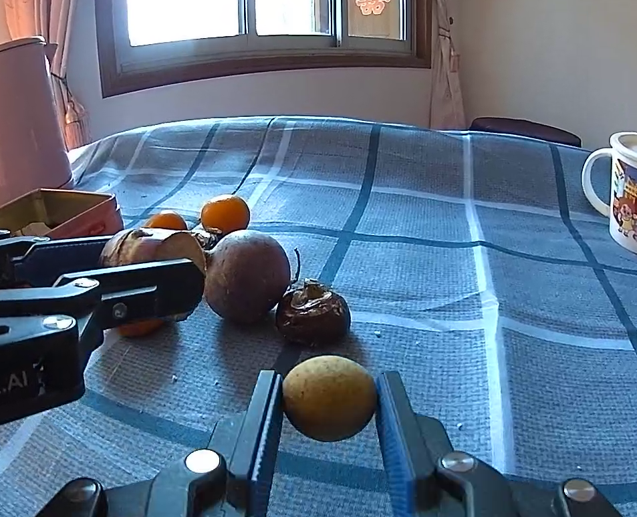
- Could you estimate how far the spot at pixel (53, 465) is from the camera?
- 133 millimetres
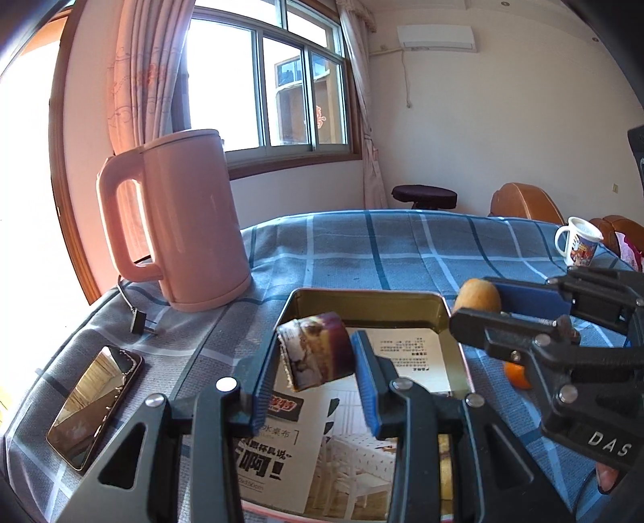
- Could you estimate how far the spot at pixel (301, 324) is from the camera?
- 111 millimetres
